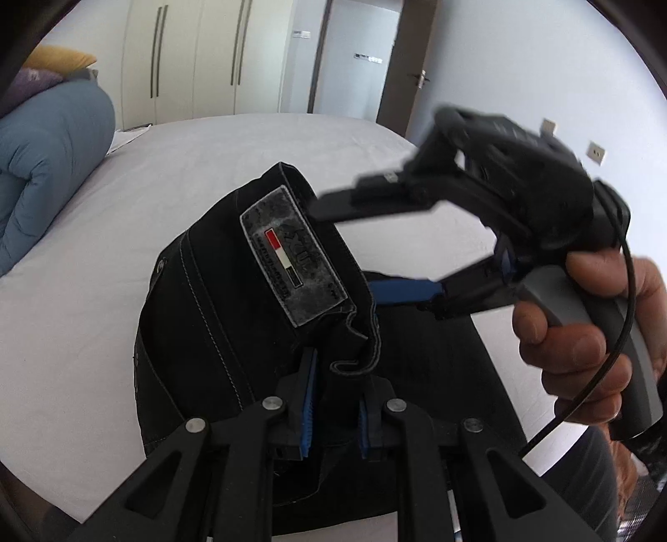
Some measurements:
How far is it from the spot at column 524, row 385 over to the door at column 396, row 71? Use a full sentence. The door at column 396, row 71 lies at a distance from the spot at column 524, row 385 of about 2454 mm.
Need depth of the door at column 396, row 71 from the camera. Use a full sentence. The distance between the lens and the door at column 396, row 71 is 1611 mm.
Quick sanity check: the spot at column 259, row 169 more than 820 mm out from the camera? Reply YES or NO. NO
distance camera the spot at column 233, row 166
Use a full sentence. The spot at column 233, row 166 has a depth from the camera of 552 mm.
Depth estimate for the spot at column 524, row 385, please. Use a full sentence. The camera sees the spot at column 524, row 385 at a depth of 259 mm.
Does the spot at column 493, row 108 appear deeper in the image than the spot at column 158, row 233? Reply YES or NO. YES
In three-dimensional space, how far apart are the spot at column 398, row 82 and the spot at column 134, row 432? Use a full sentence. Measured in 3D, the distance from the spot at column 398, row 82 to the spot at column 134, row 432 is 2519 mm.
